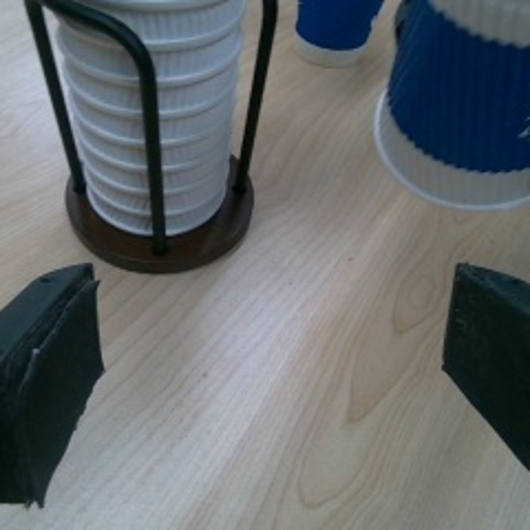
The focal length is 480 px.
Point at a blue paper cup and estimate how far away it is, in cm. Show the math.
Position in the image: (332, 25)
Edges: (297, 33), (369, 33)
Apparent size = 369 - 297 = 72 px
Real size ~ 5.7 cm
Depth = focal length * real size / apparent size = 480 * 5.7 / 72 = 38.0 cm
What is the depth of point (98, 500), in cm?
18.7
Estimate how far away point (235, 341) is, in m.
0.23
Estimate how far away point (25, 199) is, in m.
0.28
